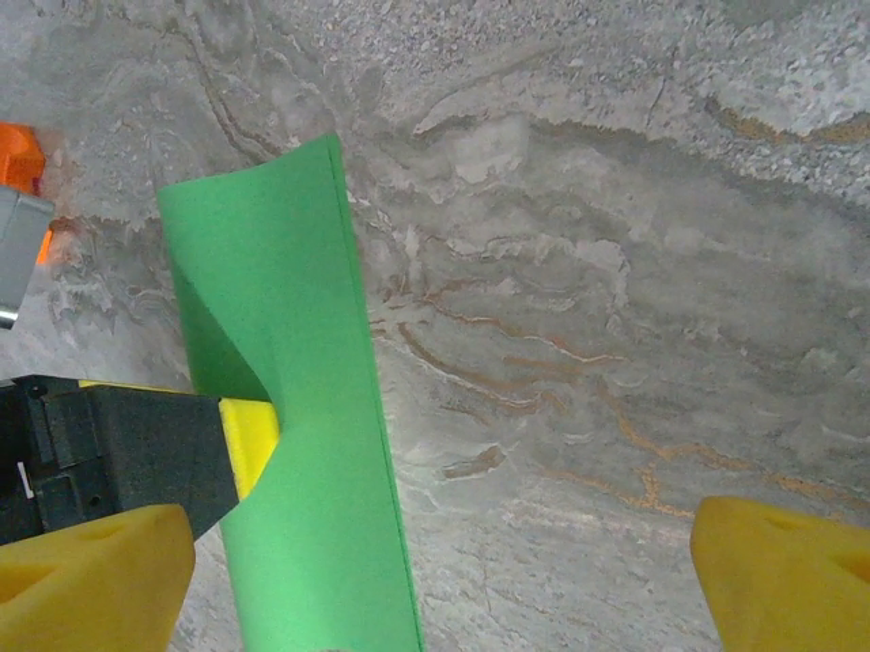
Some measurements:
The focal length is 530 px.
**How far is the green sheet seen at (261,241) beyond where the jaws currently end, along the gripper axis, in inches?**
5.4 inches in the pointing direction.

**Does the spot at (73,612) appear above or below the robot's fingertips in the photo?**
In the photo, the spot at (73,612) is below the robot's fingertips.

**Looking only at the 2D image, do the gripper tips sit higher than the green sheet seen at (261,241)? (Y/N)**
N.

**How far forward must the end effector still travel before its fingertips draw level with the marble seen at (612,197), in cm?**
Around 6.0 centimetres forward.

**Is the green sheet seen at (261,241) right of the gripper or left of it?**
My answer: left.

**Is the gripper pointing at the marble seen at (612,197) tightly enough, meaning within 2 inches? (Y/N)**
N.

